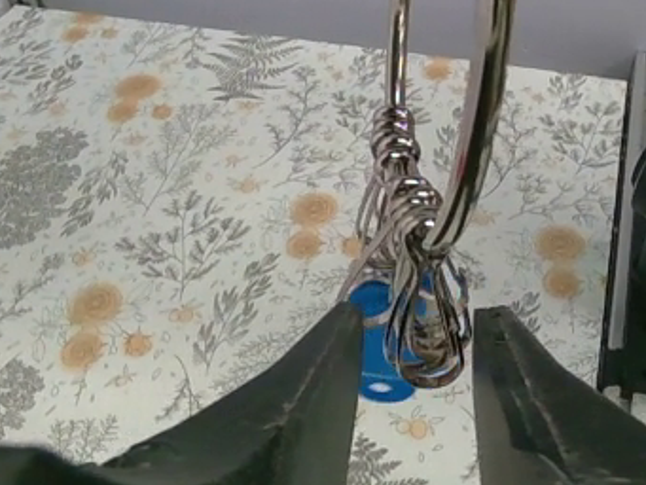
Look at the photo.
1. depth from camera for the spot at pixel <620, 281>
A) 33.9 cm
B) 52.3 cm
B) 52.3 cm
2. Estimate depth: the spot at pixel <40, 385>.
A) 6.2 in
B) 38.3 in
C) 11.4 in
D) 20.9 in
D) 20.9 in
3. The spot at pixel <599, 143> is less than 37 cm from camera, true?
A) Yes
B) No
B) No
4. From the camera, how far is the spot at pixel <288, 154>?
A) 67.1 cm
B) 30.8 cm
A) 67.1 cm
